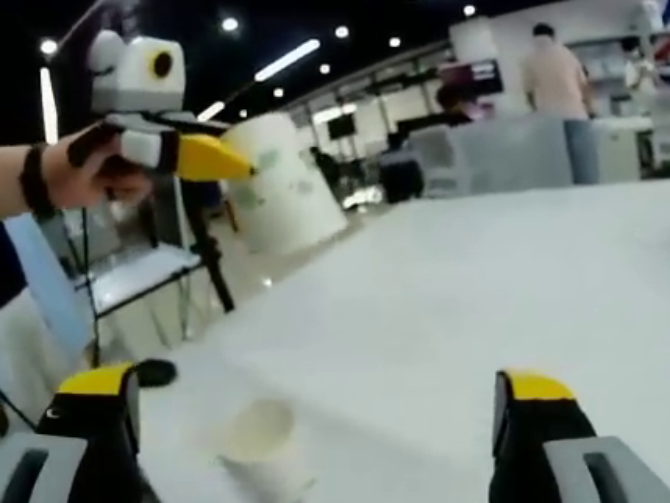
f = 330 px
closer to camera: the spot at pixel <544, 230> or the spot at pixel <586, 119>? the spot at pixel <544, 230>
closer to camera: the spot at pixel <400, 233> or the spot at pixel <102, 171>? the spot at pixel <102, 171>
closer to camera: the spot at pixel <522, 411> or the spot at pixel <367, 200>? the spot at pixel <522, 411>
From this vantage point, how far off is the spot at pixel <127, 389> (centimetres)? approx. 8.6 centimeters
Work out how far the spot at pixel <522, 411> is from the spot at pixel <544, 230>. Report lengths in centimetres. approx. 73.3 centimeters
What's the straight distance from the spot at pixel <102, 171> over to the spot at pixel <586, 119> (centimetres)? approx. 250.9 centimeters
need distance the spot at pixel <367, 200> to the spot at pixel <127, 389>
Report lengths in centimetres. approx. 534.1 centimeters
